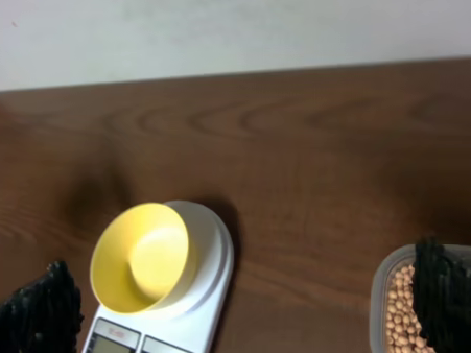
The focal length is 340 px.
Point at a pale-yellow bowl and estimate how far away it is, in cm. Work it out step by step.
Location: (143, 260)
Edges: (129, 209), (151, 308)
Size in the image = sqrt((151 - 129)^2 + (308 - 209)^2) = 101 px
Actual size: about 11.2 cm
Distance = focal length * actual size / size in the image = 340 * 11.2 / 101 = 37.7 cm
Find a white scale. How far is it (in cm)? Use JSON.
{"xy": [172, 328], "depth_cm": 36.5}
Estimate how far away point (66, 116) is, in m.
0.709
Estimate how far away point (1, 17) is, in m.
0.635
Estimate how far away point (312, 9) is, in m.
0.446
